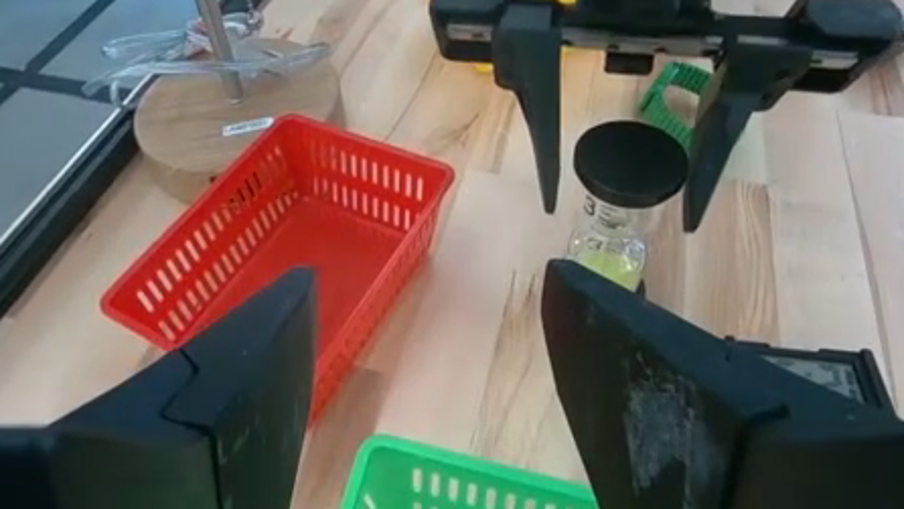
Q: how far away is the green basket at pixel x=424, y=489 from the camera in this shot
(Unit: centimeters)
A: Around 24.5 centimeters.
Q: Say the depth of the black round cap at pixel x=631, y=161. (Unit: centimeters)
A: Around 27.3 centimeters.
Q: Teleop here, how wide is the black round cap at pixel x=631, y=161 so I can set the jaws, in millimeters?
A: Around 45 millimeters.
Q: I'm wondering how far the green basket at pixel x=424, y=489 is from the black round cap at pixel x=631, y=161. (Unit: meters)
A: Around 0.154 meters.
